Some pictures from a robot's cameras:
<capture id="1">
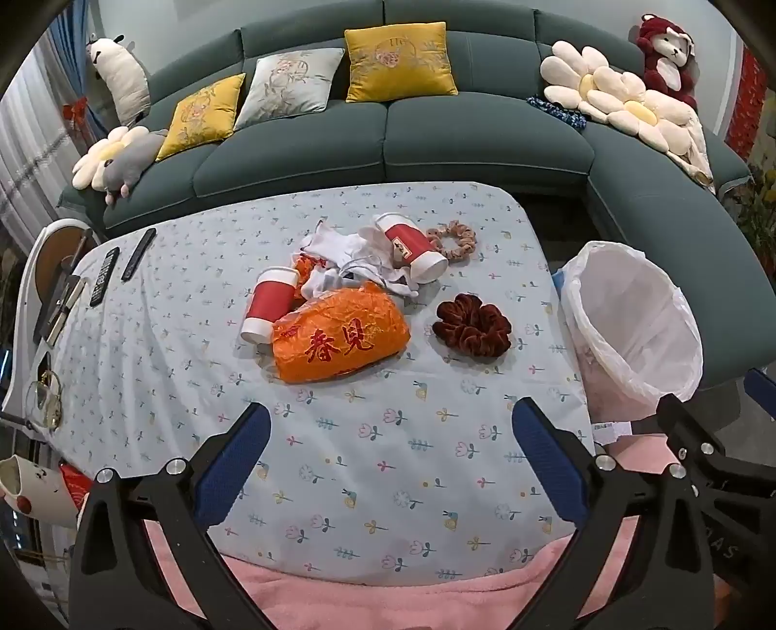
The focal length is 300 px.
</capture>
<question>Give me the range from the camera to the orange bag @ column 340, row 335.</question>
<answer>Estimated at 29.5 cm.</answer>
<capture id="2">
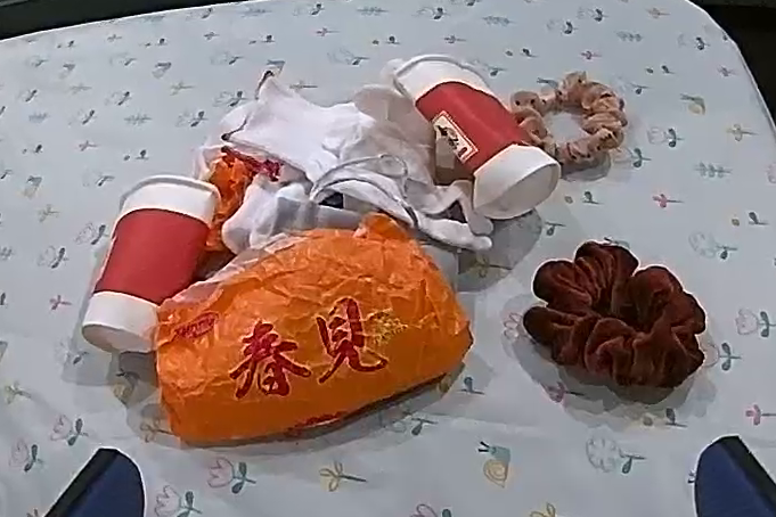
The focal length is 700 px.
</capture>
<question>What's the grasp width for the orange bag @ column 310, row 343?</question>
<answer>Maybe 8.6 cm.</answer>
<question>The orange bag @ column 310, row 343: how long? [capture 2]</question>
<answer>It's about 14.1 cm long.</answer>
